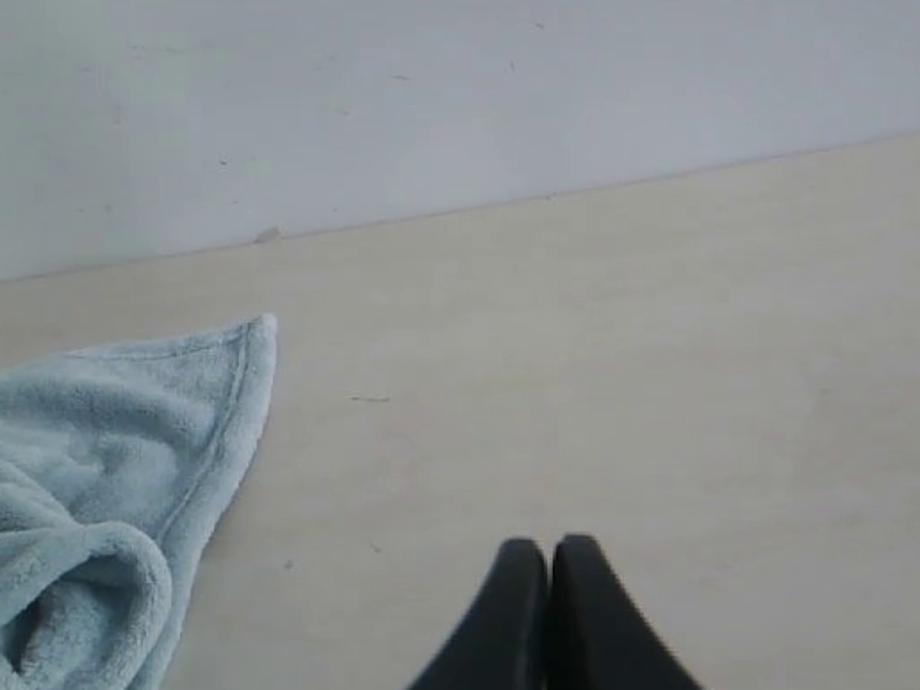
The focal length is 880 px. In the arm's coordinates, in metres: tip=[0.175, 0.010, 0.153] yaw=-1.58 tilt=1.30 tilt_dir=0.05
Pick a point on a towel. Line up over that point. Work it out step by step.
Towel: pixel (97, 476)
Spot straight below the gripper: below the picture
Error right in the picture ≈ -0.269 m
Error up in the picture ≈ 0.252 m
Picture right, in the arm's axes = (cos(yaw), sin(yaw)) = (cos(-1.58), sin(-1.58)) = (-0.009, -1.000)
Picture up, in the arm's axes = (-sin(yaw), cos(yaw)) = (1.000, -0.009)
Move = error right * picture right + error up * picture up = -0.269 * (-0.009, -1.000) + 0.252 * (1.000, -0.009) = (0.254, 0.267) m
New position = tip + move = (0.175, 0.010) + (0.254, 0.267) = (0.429, 0.277) m
Distance to move = sqrt(0.254^2 + 0.267^2) = 0.369 m
Lined up already (within 0.02 m)? 0.369 >= 0.02, so no
